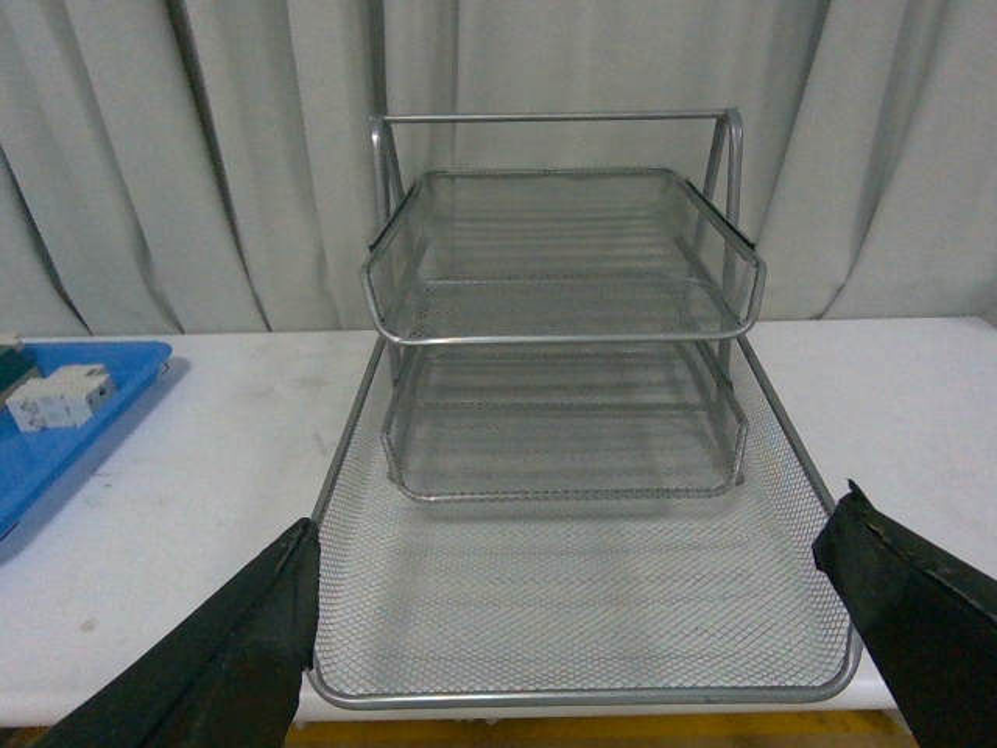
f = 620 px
quick check: the rack seen at (x=553, y=334) left or right of the tool tip
Answer: Right.
Would the hand remain short of the rack seen at (x=553, y=334) following a 5 in forward move along its axis? (yes/no)
Answer: yes
